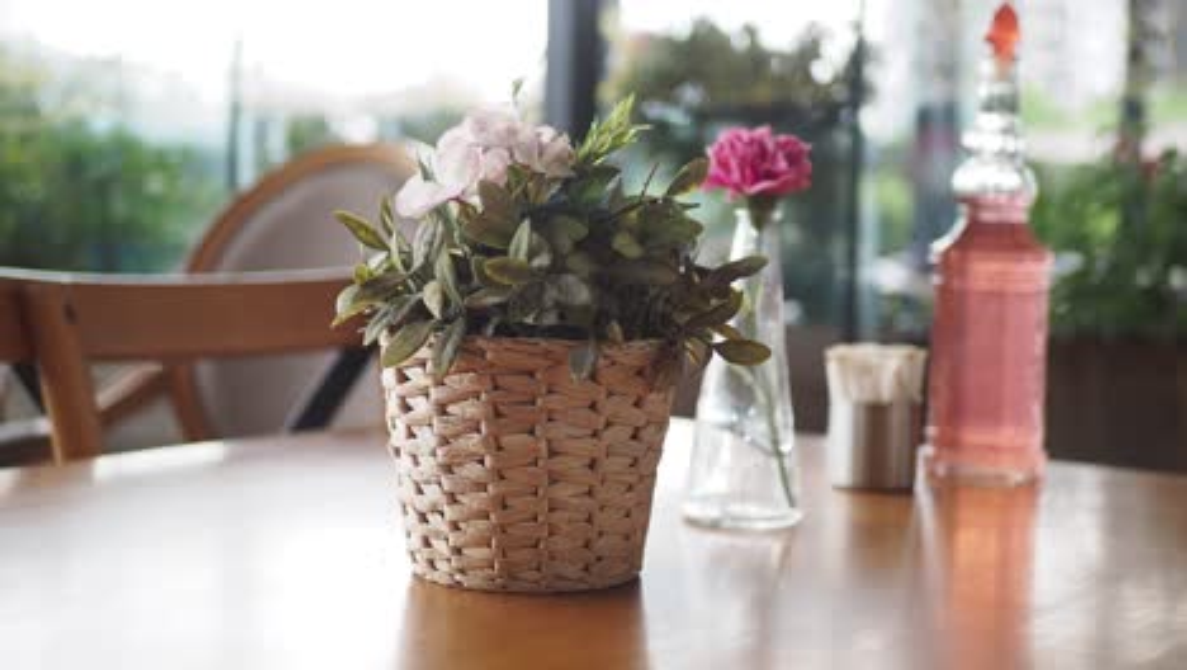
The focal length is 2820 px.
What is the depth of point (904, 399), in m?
1.82
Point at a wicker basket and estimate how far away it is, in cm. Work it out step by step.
Pixel: (526, 465)
Endpoints: (399, 473), (658, 455)
Apparent size = √((658 − 399)² + (473 − 455)²) = 260 px
True size ≈ 13.2 cm
Depth = focal length × true size ÷ apparent size = 2820 × 13.2 ÷ 260 = 143.2 cm
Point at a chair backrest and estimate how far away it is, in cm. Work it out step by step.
Pixel: (163, 328)
Endpoints: (36, 354), (348, 280)
Apparent size = √((348 − 36)² + (354 − 280)²) = 321 px
True size ≈ 23.6 cm
Depth = focal length × true size ÷ apparent size = 2820 × 23.6 ÷ 321 = 207.3 cm
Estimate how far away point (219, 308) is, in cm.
212.7
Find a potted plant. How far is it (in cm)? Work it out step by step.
Pixel: (536, 348)
Endpoints: (521, 587), (551, 130)
Apparent size = √((551 − 521)² + (587 − 130)²) = 458 px
True size ≈ 23.3 cm
Depth = focal length × true size ÷ apparent size = 2820 × 23.3 ÷ 458 = 143.5 cm
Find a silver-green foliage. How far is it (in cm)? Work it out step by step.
Pixel: (554, 267)
Endpoints: (356, 272), (762, 262)
Apparent size = √((762 − 356)² + (272 − 262)²) = 406 px
True size ≈ 20.6 cm
Depth = focal length × true size ÷ apparent size = 2820 × 20.6 ÷ 406 = 143.1 cm
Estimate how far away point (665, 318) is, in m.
1.45
